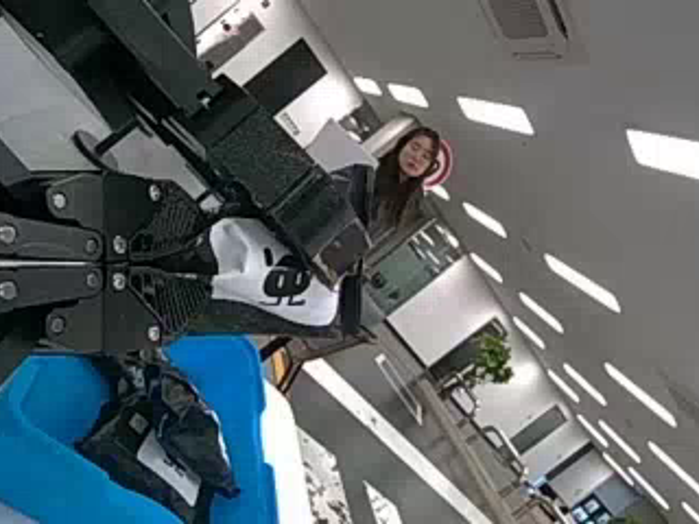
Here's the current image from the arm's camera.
Which is the more distant of the spot at pixel (662,123) and the spot at pixel (590,132)?
spot at pixel (590,132)
Which is the more distant of the spot at pixel (354,468) and the spot at pixel (182,450)?
spot at pixel (354,468)
Depth to the spot at pixel (36,400), please. Use cm. Leave out the unit.
36.9
Say the depth of the spot at pixel (92,453). Use cm. Leave out the unit.
34.1
What's the depth of the spot at pixel (175,477) in this frame? Use cm. Leave out the unit.
38.6
